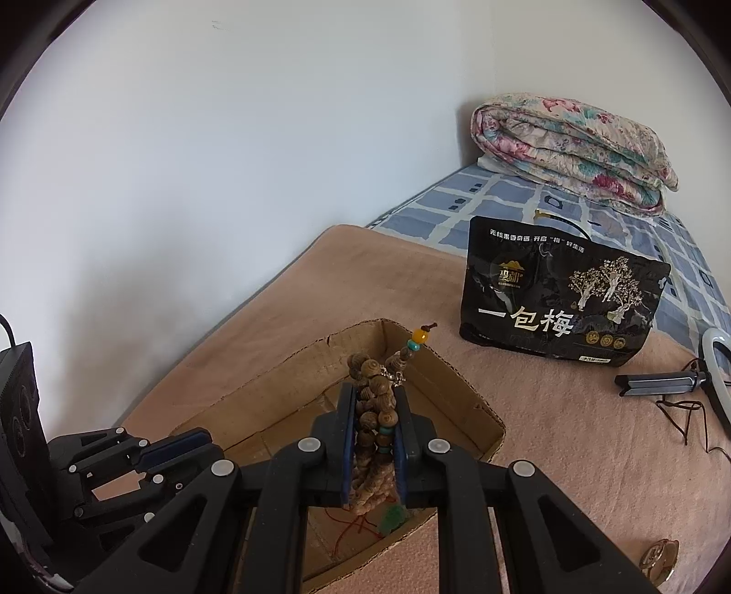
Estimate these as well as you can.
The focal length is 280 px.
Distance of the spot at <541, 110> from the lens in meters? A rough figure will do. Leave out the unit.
0.54
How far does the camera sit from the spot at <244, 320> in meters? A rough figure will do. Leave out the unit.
0.38
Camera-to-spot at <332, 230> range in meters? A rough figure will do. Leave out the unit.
0.50
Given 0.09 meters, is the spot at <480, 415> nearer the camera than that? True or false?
False
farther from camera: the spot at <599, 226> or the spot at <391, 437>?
spot at <599, 226>
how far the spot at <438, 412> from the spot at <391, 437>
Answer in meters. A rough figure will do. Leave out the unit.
0.17
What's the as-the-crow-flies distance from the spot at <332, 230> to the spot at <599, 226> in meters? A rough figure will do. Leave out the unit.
0.66
